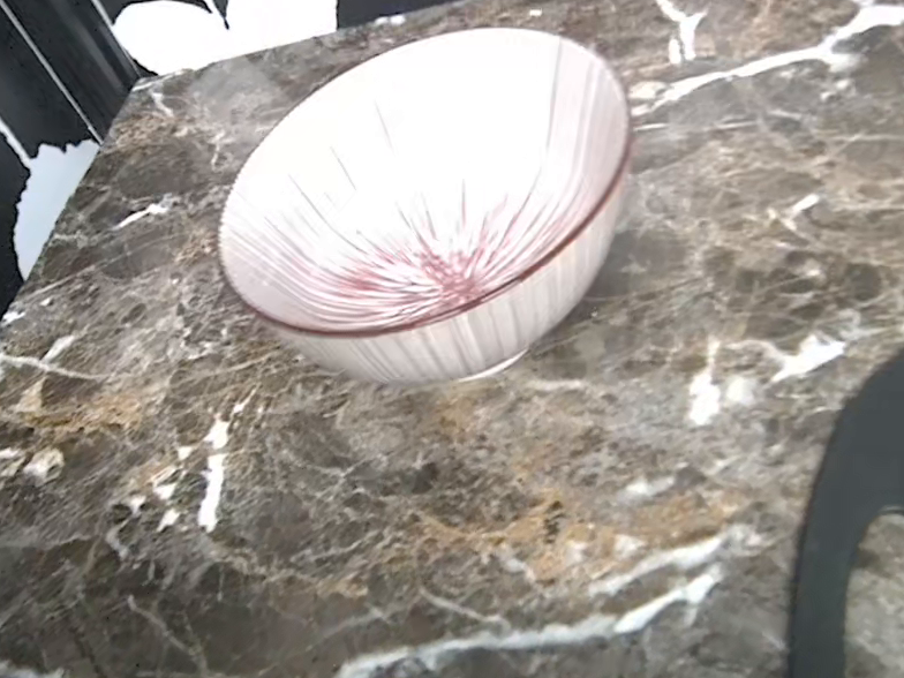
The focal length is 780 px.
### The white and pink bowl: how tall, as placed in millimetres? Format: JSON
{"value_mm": 57}

